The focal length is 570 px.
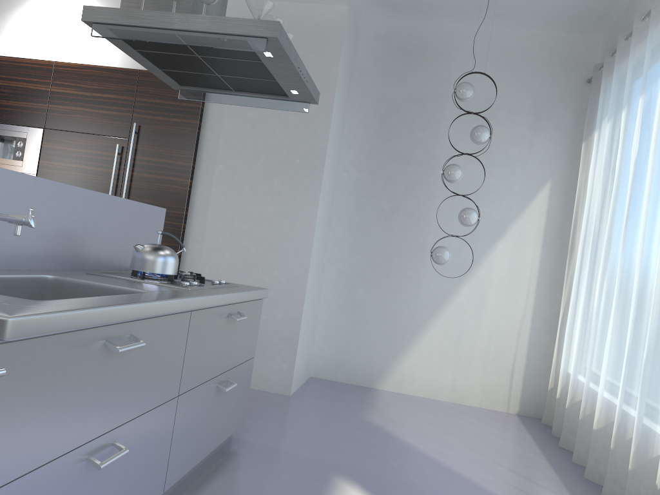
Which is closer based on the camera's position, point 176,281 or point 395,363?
point 176,281

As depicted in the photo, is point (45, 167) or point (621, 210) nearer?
point (621, 210)

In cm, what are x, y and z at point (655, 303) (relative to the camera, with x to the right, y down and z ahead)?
(167, 29, 294)

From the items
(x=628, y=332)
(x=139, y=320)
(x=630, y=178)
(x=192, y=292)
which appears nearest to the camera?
(x=139, y=320)

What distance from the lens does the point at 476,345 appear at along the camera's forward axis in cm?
523

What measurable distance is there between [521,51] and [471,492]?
156 inches

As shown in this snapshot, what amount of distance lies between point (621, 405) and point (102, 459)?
2756 mm

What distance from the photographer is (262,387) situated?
465 cm

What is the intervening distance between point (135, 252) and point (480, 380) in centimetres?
361

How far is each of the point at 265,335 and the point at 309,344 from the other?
2.03 ft

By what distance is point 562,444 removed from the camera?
4216mm

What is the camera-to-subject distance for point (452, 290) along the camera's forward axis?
208 inches

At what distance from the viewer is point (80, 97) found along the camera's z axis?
195 inches

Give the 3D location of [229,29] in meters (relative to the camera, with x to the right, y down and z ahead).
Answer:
(-0.43, -0.93, 2.44)

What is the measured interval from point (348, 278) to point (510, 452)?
2.16 m

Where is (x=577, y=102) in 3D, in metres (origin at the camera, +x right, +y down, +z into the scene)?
(2.25, -1.32, 5.18)

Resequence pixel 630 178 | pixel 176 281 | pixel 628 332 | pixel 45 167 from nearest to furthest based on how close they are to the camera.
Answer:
pixel 176 281
pixel 628 332
pixel 630 178
pixel 45 167

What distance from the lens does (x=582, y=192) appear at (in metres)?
4.81

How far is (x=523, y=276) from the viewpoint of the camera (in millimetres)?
5192

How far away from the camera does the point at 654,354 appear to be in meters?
2.89

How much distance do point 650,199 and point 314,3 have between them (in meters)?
2.98

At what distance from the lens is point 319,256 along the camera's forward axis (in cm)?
499

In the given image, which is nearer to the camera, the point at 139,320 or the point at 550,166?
the point at 139,320
